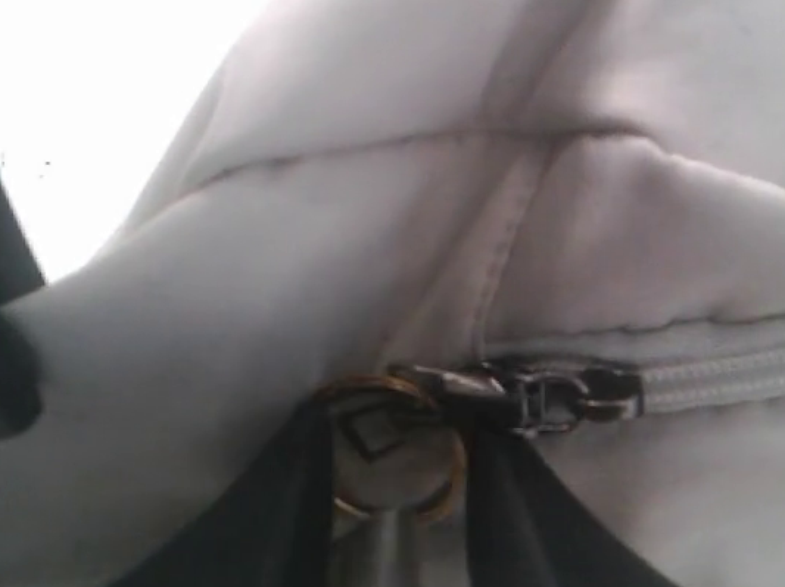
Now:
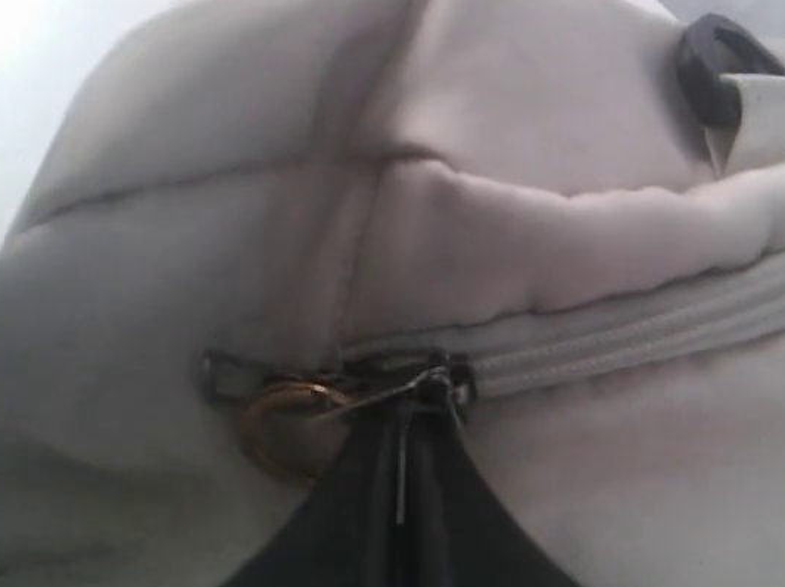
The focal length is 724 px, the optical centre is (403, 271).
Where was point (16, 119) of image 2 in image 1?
[91, 86]
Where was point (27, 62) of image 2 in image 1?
[102, 27]
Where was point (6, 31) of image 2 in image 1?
out of view
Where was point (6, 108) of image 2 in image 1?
[81, 73]
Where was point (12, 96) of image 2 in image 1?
[87, 62]
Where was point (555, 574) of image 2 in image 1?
on the gripper
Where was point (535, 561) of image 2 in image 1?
on the gripper
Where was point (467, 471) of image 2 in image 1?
on the gripper
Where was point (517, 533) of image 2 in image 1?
on the gripper
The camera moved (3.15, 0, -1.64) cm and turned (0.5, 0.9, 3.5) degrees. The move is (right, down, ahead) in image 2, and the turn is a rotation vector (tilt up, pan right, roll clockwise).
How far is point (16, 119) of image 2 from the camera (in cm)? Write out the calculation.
Same point in image 1: (91, 86)
Lens distortion: small
Without the rotation = (91, 86) rotated by (-0.5, -0.9, -3.5) degrees = (67, 111)
Parallax in x = 67 - 16 = 51 px
Pixels from centre = 67 - 403 = -336 px
Depth = (focal length * move right - pixels from centre * move ahead) / parallax = (724 * 3.15 - (-336) * (-1.64)) / 51 = (2280.6 - 551.04) / 51 = 1729.56 / 51 = 33.9 cm
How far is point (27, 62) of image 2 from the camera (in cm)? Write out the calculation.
Same point in image 1: (102, 27)
Lens distortion: small
Without the rotation = (102, 27) rotated by (-0.5, -0.9, -3.5) degrees = (75, 52)
Parallax in x = 75 - 27 = 48 px
Pixels from centre = 75 - 403 = -328 px
Depth = (focal length * move right - pixels from centre * move ahead) / parallax = (724 * 3.15 - (-328) * (-1.64)) / 48 = (2280.6 - 537.92) / 48 = 1742.68 / 48 = 36.3 cm
